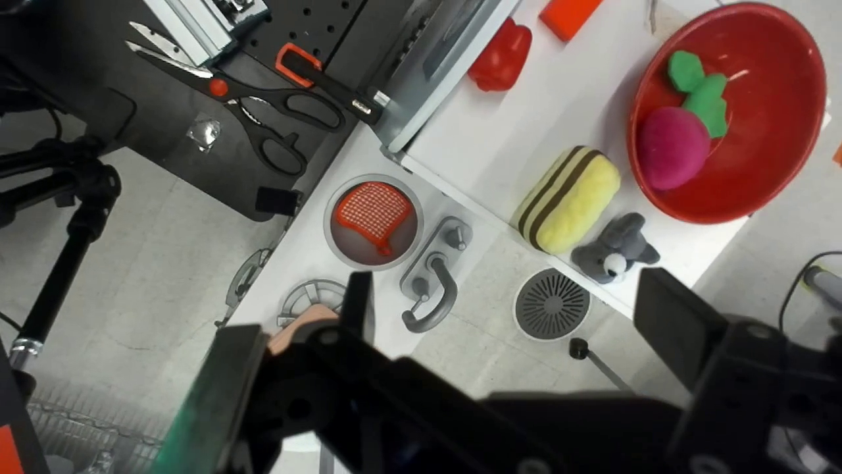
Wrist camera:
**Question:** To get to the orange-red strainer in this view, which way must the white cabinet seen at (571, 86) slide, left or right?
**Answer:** Left

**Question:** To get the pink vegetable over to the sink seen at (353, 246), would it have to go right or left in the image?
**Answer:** Left

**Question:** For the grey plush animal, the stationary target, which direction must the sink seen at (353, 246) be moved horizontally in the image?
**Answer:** Right

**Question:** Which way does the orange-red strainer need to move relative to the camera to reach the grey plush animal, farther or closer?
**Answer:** Closer

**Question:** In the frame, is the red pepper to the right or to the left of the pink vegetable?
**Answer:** Left

